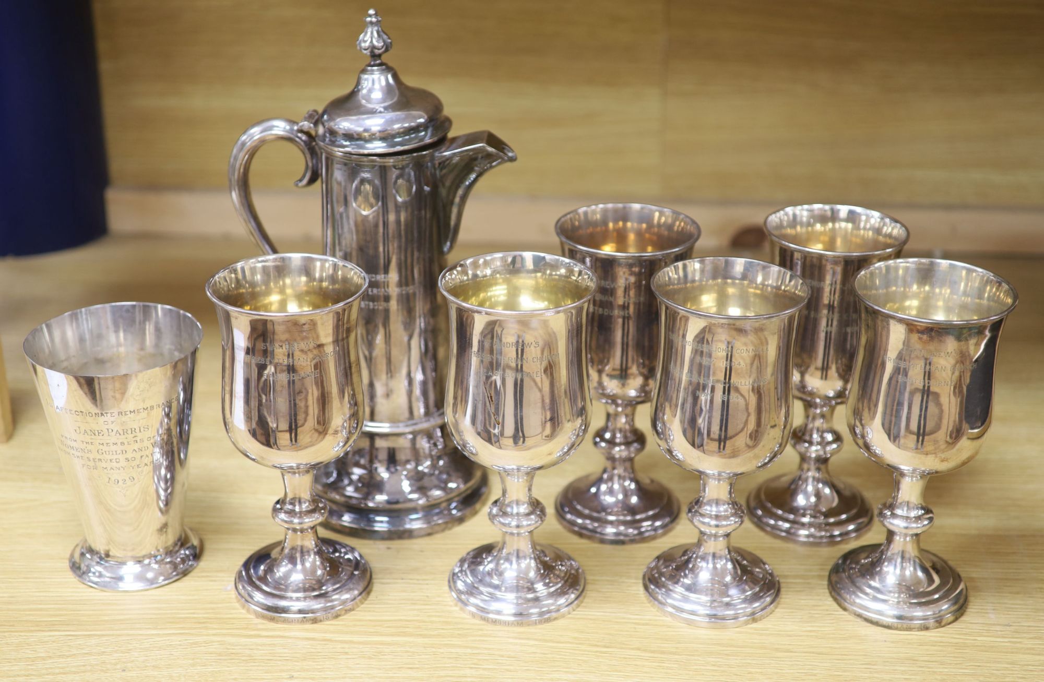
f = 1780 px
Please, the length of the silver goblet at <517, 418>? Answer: 7.5 in
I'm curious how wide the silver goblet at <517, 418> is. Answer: 2.9 in
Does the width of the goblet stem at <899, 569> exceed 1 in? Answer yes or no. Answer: yes
